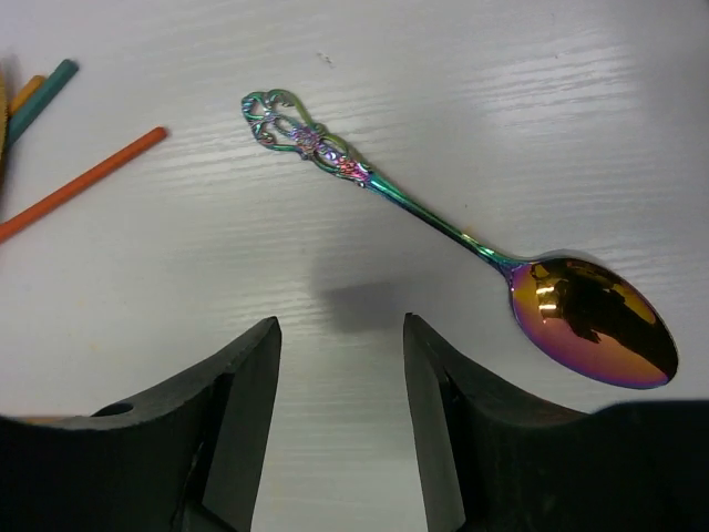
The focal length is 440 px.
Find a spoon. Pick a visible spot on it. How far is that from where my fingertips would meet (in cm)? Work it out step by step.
Where the fingertips would meet: pixel (341, 326), depth: about 14.9 cm
Spoon: pixel (579, 310), depth: about 14.4 cm
Ahead = object depth - fingertip depth = 14.4 - 14.9 = -0.5 cm
Right of the fingertips: about 7.9 cm
Down from the fingertips: about -0.5 cm
Straight-line distance = sqrt(ahead^2 + right^2 + down^2) = sqrt((-0.5)^2 + 7.9^2 + (-0.5)^2) = 7.9 cm
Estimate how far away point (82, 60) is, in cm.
16.1
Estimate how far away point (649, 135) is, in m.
0.14
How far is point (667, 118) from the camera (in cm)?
13.4
